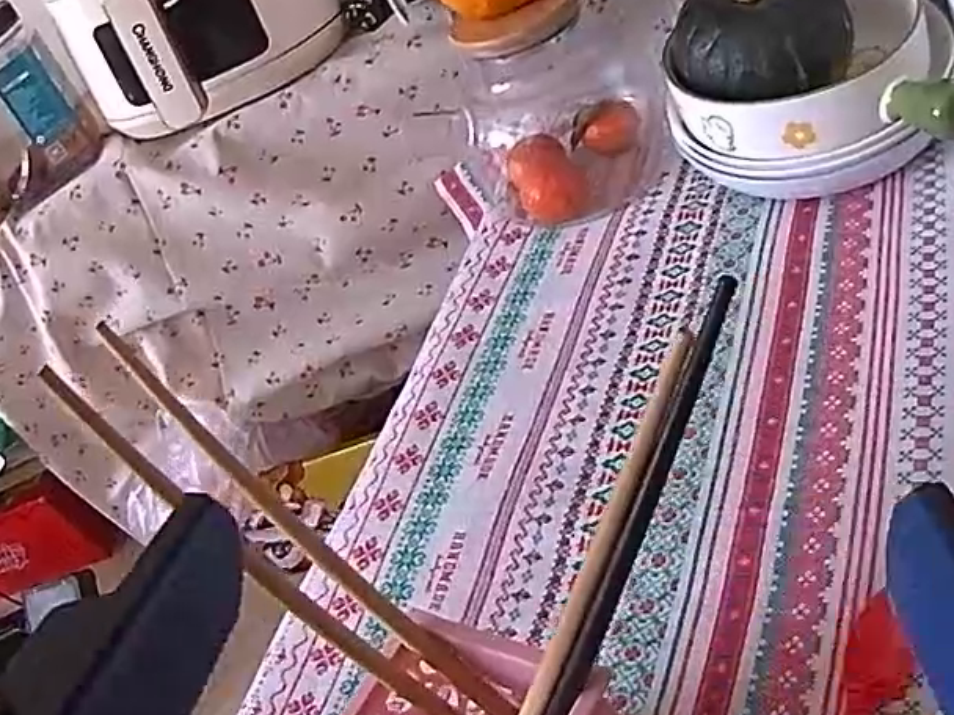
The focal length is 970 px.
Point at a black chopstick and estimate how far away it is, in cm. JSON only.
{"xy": [587, 643], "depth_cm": 23.4}
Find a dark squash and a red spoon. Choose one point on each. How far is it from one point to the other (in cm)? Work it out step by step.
Dark squash: at (761, 27), depth ≈ 48.1 cm
Red spoon: at (876, 651), depth ≈ 30.5 cm
Gap across the image ≈ 25.5 cm
Depth gap = 48.1 - 30.5 = 17.6 cm
Distance = sqrt(gap across the image^2 + depth gap^2) = sqrt(25.5^2 + 17.6^2) = 31.0 cm
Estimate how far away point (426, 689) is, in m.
0.273
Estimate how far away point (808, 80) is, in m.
0.479
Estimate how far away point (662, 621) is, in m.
0.359
